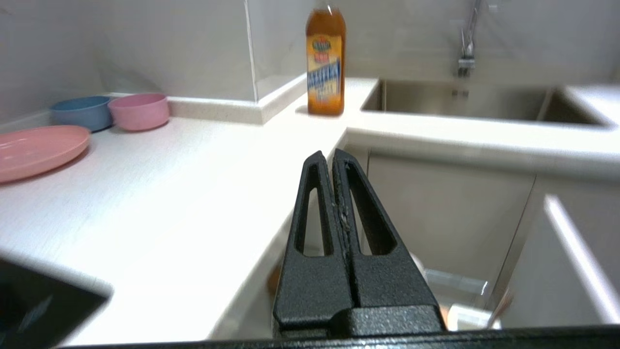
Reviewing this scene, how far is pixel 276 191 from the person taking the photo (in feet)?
1.430

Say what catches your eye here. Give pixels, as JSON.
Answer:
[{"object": "pink plate", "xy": [34, 150]}, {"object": "orange bottle", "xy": [325, 61]}, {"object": "blue bowl", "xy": [79, 112]}, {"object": "pink bowl", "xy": [140, 110]}]

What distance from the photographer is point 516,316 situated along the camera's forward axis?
22.11 inches

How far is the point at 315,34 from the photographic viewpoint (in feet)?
2.022
